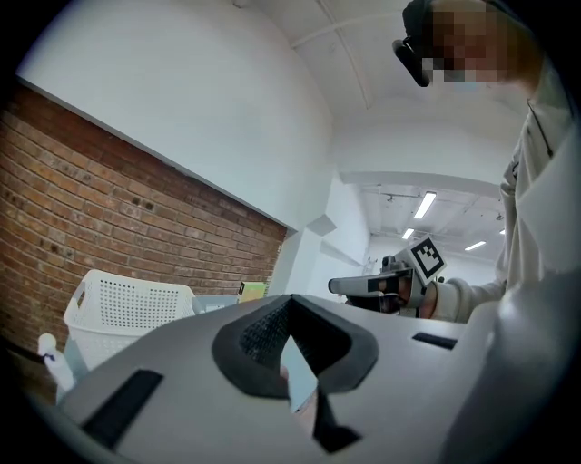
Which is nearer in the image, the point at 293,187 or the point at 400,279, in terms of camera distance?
the point at 400,279

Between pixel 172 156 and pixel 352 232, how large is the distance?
3.208 m

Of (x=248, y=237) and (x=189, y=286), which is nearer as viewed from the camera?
(x=189, y=286)

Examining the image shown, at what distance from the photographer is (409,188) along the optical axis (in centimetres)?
241.3

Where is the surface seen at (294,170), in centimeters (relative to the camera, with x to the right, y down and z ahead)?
(3.3, -50.1, 111.2)

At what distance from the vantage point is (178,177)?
586mm

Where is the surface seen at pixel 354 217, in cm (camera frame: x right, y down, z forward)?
(145.4, -26.4, 295.5)

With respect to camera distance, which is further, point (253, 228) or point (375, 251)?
point (375, 251)

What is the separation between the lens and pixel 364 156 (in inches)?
48.66

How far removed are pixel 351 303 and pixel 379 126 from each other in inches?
75.35

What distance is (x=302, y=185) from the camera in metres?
1.239

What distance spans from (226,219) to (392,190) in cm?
348.0

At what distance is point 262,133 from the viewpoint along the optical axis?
0.799 m

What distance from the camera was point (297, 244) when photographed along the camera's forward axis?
1.259m

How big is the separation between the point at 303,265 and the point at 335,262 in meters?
1.789

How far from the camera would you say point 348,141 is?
1.404 m

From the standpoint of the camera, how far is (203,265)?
0.774m

